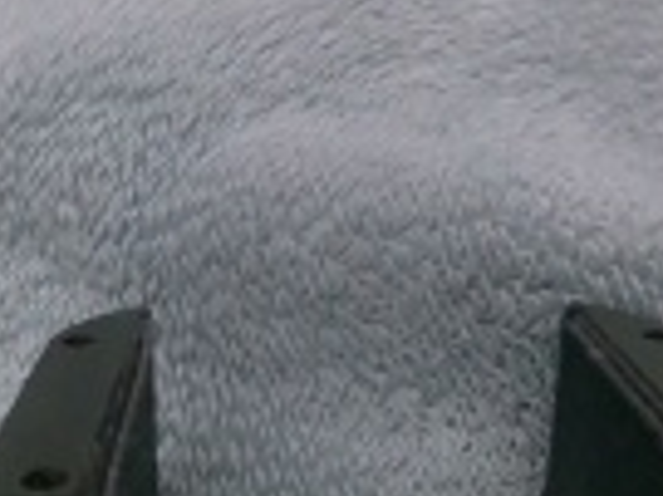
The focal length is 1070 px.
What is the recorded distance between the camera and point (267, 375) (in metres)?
0.119

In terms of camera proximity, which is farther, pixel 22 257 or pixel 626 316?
pixel 22 257

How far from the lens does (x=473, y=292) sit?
118 mm

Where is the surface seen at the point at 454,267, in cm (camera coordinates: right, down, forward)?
(1.3, 0.2, 11.9)

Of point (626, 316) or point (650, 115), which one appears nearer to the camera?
point (626, 316)

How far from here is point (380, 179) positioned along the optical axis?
0.127 m

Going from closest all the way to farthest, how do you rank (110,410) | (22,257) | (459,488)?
(110,410) < (459,488) < (22,257)

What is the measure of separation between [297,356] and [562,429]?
33 mm

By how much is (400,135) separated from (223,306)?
34 mm

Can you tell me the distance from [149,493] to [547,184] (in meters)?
0.060

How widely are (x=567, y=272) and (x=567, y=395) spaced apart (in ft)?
0.073

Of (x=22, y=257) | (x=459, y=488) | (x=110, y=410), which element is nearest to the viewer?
(x=110, y=410)

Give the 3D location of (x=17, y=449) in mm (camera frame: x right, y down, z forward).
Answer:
(-23, 15, 77)

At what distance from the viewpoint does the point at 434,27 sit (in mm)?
159

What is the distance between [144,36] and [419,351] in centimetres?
6.7

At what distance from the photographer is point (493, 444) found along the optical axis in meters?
0.110

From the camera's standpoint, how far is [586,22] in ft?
0.519

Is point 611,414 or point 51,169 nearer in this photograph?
point 611,414

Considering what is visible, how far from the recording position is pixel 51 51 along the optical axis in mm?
155

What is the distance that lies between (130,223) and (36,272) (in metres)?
0.013

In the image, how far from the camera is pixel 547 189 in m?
0.124

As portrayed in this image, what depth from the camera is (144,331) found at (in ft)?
0.334

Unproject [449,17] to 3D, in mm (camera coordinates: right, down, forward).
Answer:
(17, -33, 160)
